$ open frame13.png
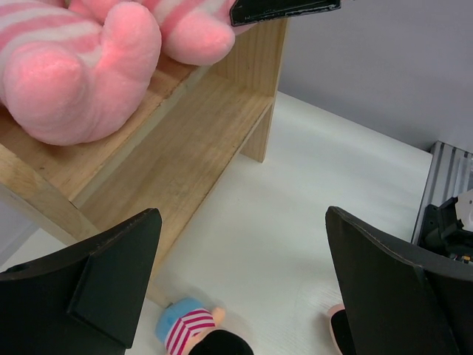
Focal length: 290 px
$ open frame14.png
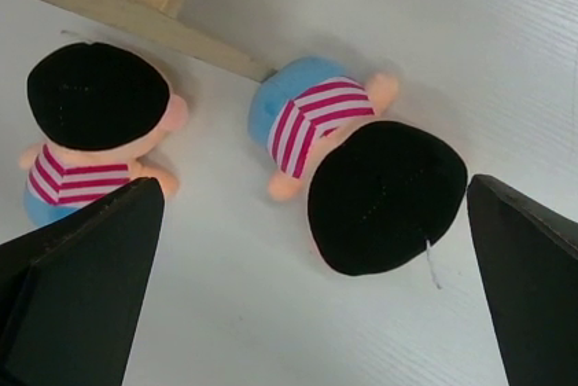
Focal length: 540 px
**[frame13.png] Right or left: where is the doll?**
Left

